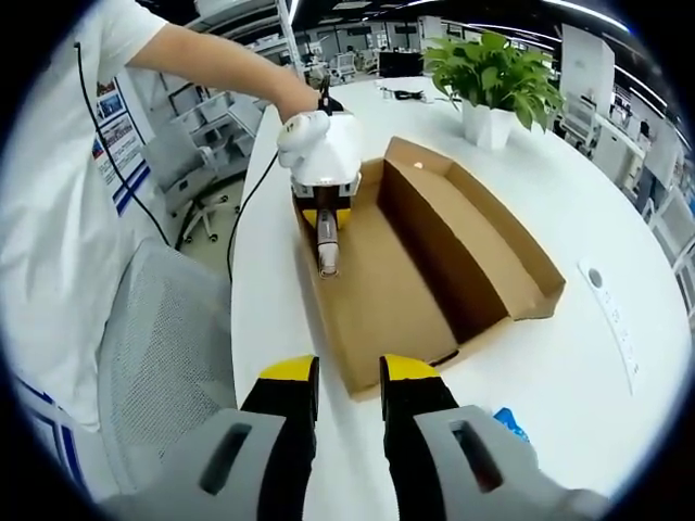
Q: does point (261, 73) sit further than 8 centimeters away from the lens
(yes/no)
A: yes
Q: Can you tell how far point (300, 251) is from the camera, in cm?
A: Maybe 36.5 centimeters.
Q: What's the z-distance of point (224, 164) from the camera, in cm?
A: The depth is 204.3 centimeters.
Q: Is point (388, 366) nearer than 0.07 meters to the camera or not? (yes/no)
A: no
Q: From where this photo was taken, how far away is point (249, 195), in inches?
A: It's roughly 19.4 inches from the lens.
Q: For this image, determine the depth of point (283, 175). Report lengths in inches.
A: Estimated at 20.9 inches.
